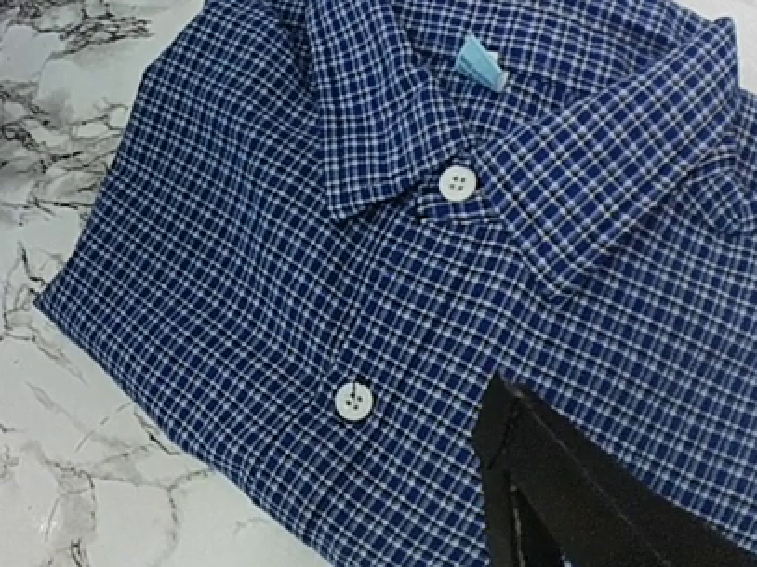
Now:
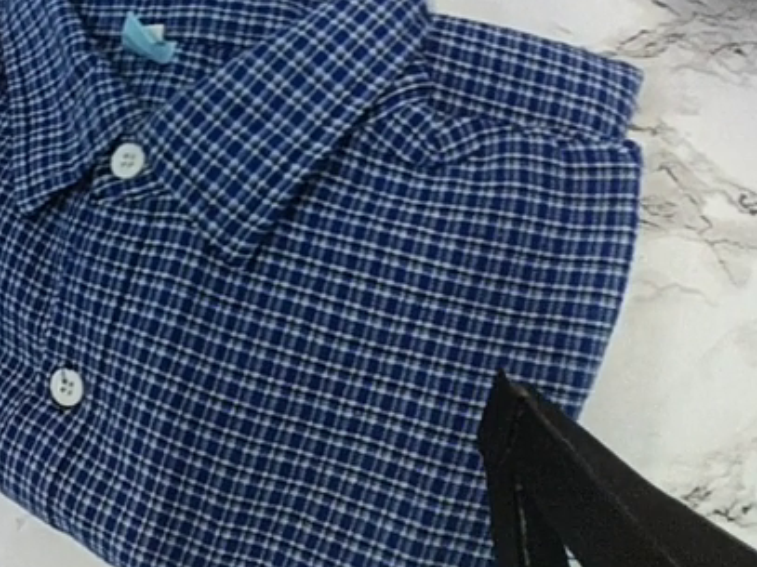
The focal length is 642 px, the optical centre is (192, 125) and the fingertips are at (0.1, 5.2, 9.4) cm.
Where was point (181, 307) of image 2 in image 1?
[498, 338]
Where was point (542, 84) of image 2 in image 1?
out of view
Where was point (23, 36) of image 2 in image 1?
[335, 35]
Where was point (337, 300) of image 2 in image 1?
[641, 349]
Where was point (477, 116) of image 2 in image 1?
out of view
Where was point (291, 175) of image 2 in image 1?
[620, 224]
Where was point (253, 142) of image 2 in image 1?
[591, 186]
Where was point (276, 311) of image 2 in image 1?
[586, 352]
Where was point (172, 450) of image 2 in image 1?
[463, 477]
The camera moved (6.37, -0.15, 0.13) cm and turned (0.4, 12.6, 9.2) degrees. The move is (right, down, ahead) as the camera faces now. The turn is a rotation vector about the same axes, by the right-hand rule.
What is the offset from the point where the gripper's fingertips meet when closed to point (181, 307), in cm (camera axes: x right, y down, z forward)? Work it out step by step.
In image 1: (498, 338)
Lens distortion: too large to triangulate
Depth by eye ≈ 18.2 cm
Right of the camera = (x - centre x) · depth / focal length = (181 - 192) · 18.2 / 642 = -0.3 cm
Down from the camera = (y - centre y) · depth / focal length = (307 - 125) · 18.2 / 642 = 5.2 cm
From the fingertips = (right, down, depth) - fingertips = (-0.3, 5.2, 18.2) - (0.1, 5.2, 9.4) = (-0.4, 0.0, 8.8) cm
If I closed now, would that point be between the fingertips? no
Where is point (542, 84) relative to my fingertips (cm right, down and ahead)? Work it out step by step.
In image 1: out of view, so can't triangulate
Depth by eye ≈ 18.2 cm
Right of the camera ≈ 11.0 cm
Down from the camera ≈ -1.3 cm
From the fingertips = (right, down, depth) - fingertips = (11.0, -1.3, 18.2) - (0.1, 5.2, 9.4) = (10.9, -6.5, 8.8) cm
If I closed now, would that point be between the fingertips? no
